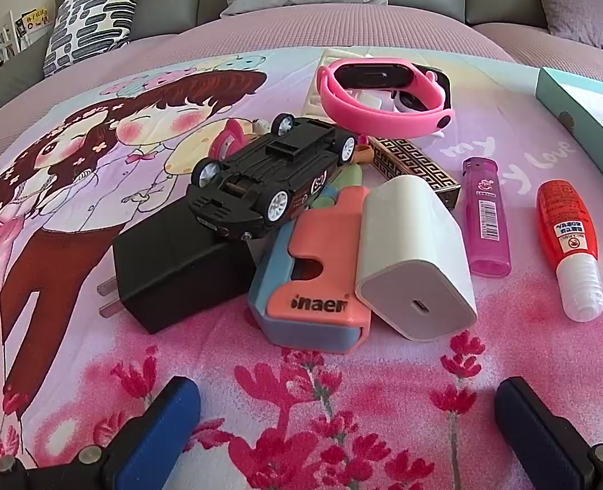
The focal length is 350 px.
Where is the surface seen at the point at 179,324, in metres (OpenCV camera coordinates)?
(-0.047, 0.029, 0.126)

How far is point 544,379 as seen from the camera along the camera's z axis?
9.0 cm

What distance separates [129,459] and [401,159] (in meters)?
0.17

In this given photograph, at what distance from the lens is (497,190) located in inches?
5.94

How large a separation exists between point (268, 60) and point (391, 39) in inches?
8.10

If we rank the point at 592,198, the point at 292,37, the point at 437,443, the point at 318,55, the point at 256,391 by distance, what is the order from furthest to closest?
the point at 292,37 > the point at 318,55 > the point at 592,198 > the point at 256,391 > the point at 437,443

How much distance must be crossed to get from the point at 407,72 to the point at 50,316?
213mm

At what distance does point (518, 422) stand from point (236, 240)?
0.10 metres

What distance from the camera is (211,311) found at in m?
0.13

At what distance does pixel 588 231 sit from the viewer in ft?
0.36

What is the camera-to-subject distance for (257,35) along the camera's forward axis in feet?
1.58

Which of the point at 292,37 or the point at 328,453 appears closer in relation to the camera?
the point at 328,453

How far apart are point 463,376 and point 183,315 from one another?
0.334 feet

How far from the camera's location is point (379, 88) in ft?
0.54

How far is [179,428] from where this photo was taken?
0.09 metres

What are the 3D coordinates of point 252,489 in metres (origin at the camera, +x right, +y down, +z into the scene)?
(-0.016, 0.067, 0.079)

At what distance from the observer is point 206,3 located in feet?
2.82

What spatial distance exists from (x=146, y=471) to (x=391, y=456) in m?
0.07

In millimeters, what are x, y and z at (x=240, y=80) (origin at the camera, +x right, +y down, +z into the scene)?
(-60, -154, 298)

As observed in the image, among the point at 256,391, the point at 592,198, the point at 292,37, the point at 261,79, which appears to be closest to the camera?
the point at 256,391

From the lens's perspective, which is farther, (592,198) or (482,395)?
(592,198)

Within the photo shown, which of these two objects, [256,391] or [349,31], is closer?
[256,391]

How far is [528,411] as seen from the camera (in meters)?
0.07
